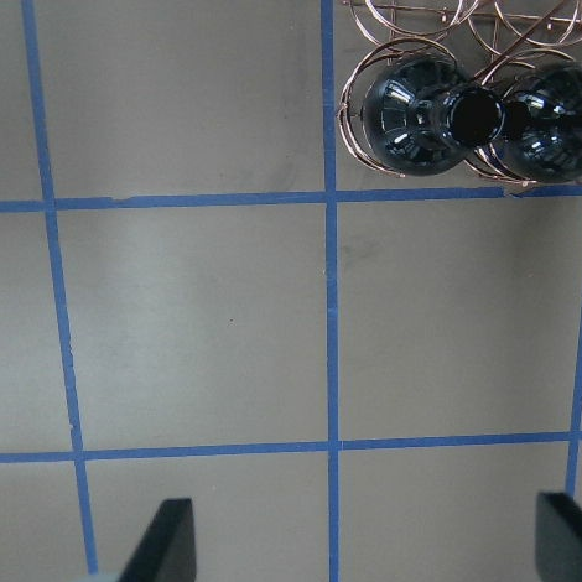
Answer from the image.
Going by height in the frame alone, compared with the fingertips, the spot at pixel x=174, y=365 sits higher.
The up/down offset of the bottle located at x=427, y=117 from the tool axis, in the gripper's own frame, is 13.9 cm up.
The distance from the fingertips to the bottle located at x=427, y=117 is 21.6 cm.
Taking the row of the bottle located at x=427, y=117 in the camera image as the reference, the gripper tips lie below it.
